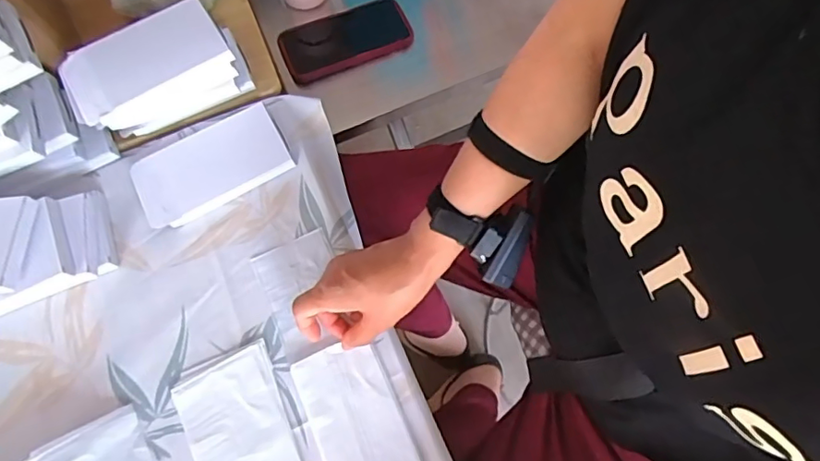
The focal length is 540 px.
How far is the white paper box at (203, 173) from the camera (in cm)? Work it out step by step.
Endpoints: (140, 203), (281, 135)
Actual size ≈ 17.3 cm
Size in the image = √((281 − 140)² + (203 − 135)²) = 157 px
Depth = focal length × actual size ÷ size in the image = 540 × 17.3 ÷ 157 = 59.5 cm
